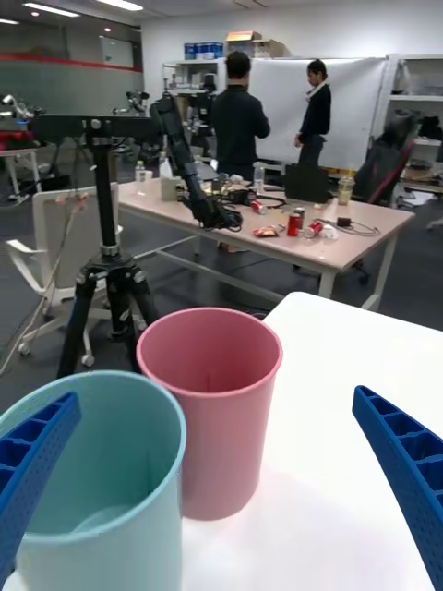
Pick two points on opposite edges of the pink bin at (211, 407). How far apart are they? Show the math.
Real span ≈ 25.6 cm
Opposite edges: (196, 309), (251, 496)
Apparent span = √((251 − 196)² + (496 − 309)²) = 195 px
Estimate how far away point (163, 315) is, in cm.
245.0
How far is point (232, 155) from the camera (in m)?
2.908
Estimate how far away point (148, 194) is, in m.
2.368
